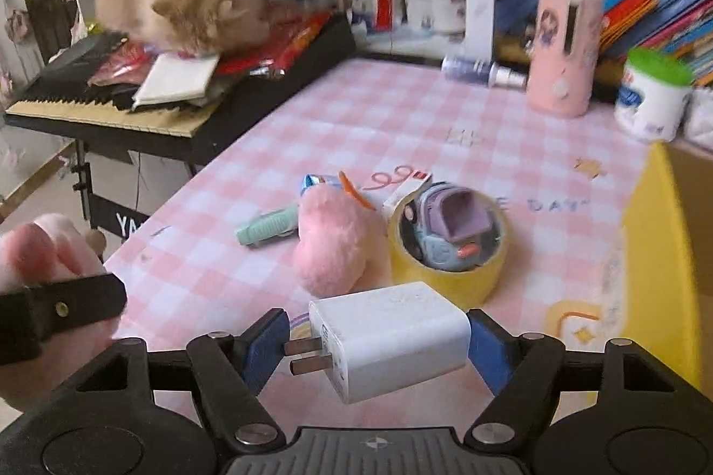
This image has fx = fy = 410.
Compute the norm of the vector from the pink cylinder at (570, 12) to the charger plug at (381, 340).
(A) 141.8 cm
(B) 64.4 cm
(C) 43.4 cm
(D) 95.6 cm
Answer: C
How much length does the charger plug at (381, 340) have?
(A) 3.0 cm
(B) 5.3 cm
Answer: B
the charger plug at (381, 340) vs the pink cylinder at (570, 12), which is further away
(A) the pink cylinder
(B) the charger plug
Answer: A
